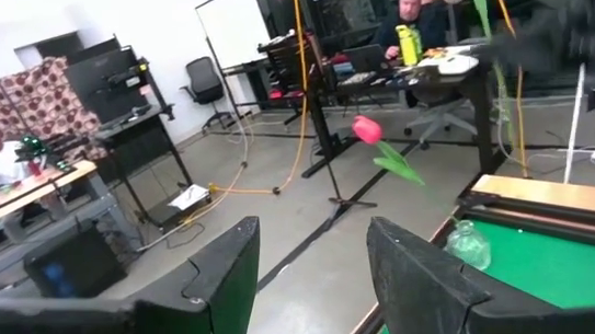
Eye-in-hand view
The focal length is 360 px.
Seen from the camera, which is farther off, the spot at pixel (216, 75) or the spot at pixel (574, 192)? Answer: The spot at pixel (216, 75)
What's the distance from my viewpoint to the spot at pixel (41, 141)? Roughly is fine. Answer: Approx. 9 feet
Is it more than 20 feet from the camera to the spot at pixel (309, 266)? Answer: No
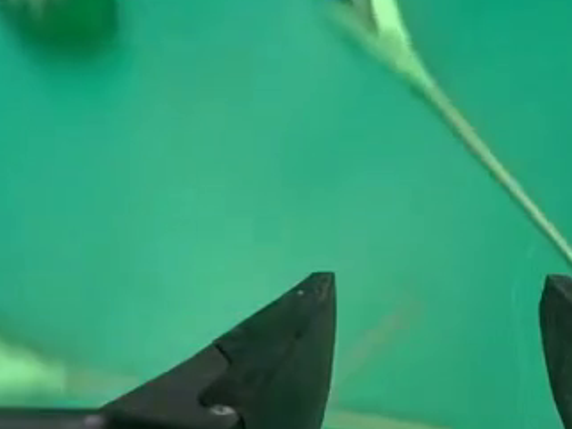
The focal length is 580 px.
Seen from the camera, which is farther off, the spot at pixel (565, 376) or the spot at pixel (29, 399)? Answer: The spot at pixel (29, 399)
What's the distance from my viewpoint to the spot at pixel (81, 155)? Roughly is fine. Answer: Approx. 1 foot
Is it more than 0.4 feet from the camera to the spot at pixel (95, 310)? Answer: Yes
